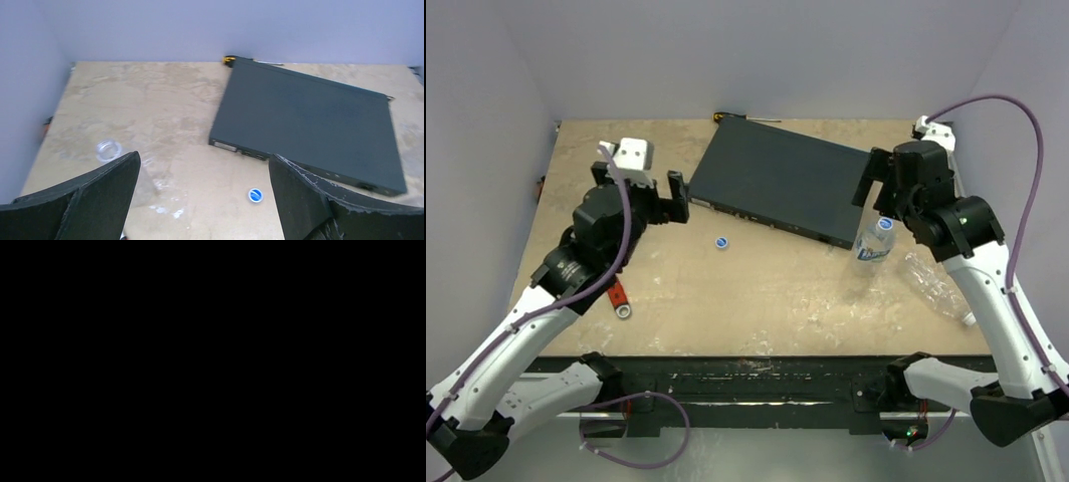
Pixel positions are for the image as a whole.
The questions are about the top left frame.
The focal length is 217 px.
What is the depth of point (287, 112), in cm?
54.9
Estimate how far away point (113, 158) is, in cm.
29.4
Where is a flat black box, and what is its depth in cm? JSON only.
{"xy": [310, 125], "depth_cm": 53.0}
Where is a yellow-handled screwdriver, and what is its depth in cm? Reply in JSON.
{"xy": [229, 59], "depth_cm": 66.8}
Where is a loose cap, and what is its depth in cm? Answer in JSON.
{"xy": [255, 195], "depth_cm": 45.8}
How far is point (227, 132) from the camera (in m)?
0.507
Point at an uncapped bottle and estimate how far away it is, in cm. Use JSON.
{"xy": [110, 150], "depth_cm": 29.6}
